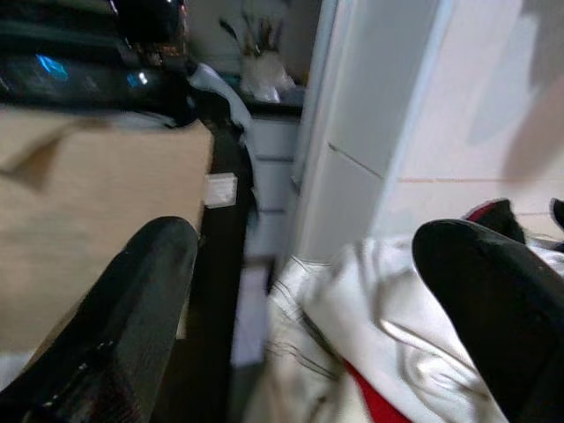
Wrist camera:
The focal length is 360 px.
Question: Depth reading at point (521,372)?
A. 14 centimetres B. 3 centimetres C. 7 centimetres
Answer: C

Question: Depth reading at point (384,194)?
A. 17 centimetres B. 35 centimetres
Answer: B

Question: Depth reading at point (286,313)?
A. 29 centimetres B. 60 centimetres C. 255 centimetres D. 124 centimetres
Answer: A

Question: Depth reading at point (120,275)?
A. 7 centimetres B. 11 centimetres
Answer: A

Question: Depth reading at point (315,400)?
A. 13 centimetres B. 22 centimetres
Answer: B

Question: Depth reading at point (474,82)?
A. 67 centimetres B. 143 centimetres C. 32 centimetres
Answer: C

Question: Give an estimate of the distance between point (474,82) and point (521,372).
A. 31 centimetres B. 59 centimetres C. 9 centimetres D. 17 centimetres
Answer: A

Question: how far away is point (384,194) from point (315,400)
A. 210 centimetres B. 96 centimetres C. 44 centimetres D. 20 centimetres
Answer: D

